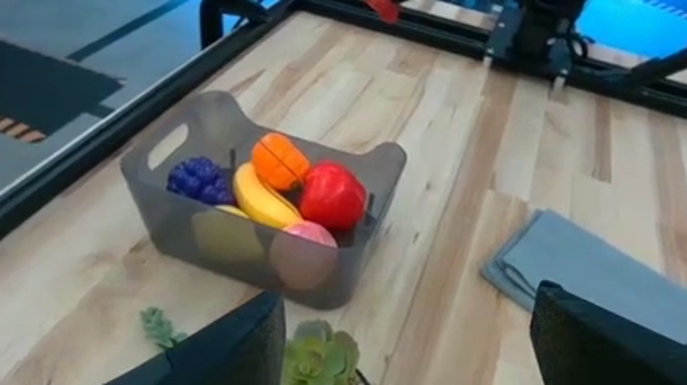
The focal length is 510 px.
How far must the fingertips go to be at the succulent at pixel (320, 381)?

It's 18.0 cm.

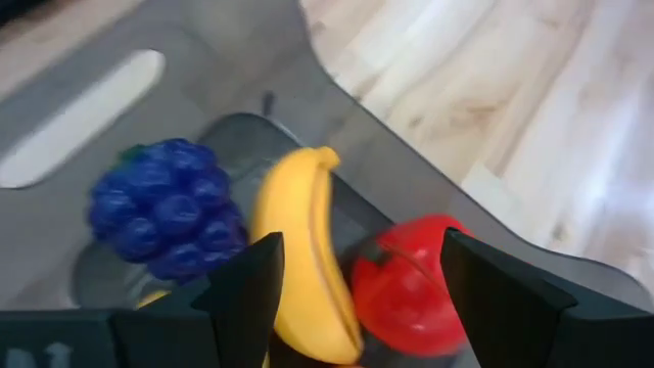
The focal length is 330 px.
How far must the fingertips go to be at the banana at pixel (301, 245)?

It's 2.8 cm.

